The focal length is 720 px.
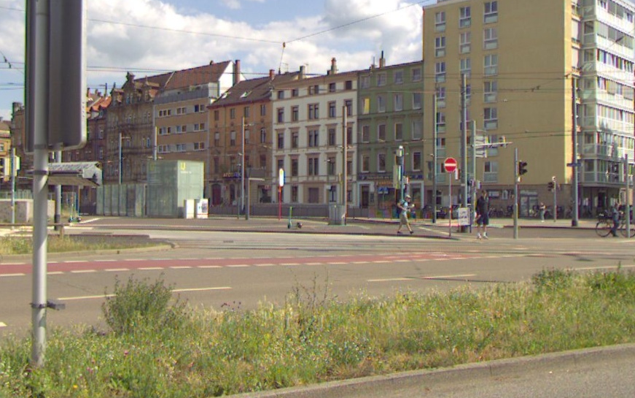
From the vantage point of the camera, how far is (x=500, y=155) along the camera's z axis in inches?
3052

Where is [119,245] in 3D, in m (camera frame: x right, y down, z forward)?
(-5.11, 1.15, 18.01)

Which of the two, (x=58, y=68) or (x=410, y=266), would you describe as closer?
(x=58, y=68)

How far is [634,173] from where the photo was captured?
58.6 meters

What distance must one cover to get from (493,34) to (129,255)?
6863 centimetres

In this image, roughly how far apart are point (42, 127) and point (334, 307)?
4.25m

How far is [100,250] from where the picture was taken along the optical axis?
16482 millimetres

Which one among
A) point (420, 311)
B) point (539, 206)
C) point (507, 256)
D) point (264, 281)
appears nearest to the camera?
point (420, 311)

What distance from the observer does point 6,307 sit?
8.77m

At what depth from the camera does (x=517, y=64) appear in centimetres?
7627

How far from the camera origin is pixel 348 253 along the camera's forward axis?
18.4m

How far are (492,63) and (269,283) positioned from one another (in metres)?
70.4

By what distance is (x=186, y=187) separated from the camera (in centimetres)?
5361

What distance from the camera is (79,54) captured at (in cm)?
492

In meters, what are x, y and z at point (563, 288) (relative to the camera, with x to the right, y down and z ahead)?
(3.43, 1.20, 10.71)

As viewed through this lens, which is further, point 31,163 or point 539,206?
point 539,206

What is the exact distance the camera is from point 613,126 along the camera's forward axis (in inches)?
3179

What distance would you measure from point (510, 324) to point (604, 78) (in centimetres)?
7726

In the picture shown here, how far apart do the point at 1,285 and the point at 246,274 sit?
422 centimetres

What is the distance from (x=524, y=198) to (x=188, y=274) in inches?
2671

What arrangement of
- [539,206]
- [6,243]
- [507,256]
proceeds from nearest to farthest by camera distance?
[6,243]
[507,256]
[539,206]

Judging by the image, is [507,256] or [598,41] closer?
[507,256]

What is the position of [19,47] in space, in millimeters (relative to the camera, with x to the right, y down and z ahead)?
(-2518, -1230, 5774)
